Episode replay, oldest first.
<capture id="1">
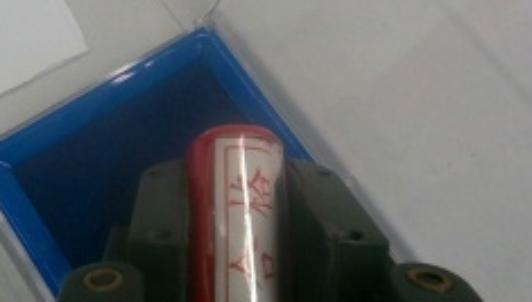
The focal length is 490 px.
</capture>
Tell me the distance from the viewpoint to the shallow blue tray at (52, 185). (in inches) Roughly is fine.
5 inches
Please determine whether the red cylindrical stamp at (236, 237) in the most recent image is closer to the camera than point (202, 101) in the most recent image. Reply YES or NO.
YES
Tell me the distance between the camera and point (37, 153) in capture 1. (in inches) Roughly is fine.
5 inches
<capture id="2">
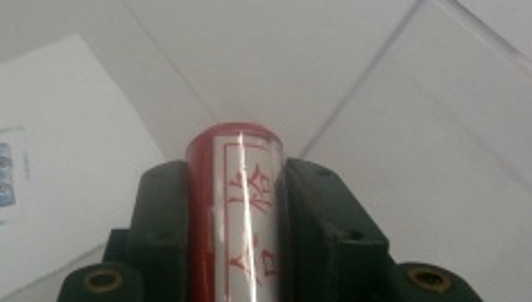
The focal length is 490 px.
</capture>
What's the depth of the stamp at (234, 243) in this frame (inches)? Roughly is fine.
4 inches
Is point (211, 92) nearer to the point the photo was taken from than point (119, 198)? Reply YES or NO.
NO
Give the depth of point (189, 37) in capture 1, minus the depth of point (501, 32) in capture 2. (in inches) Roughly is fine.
-5 inches
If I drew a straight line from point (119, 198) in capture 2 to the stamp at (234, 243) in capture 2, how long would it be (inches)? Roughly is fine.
5 inches
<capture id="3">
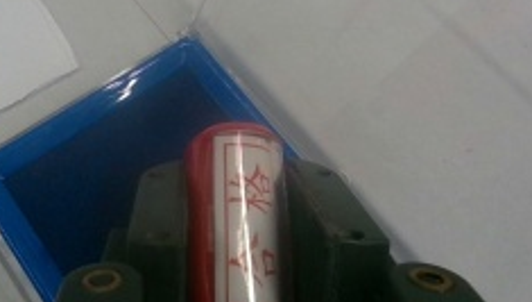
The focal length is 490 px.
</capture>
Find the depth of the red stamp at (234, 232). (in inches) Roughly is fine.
4 inches
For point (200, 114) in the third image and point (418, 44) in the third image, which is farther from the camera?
Point (418, 44) in the third image
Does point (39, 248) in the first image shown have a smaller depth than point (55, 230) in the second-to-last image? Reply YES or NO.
YES
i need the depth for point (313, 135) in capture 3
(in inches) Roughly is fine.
7 inches
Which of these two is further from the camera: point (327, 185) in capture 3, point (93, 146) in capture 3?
Point (93, 146) in capture 3
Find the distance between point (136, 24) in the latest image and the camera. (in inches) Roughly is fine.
7 inches
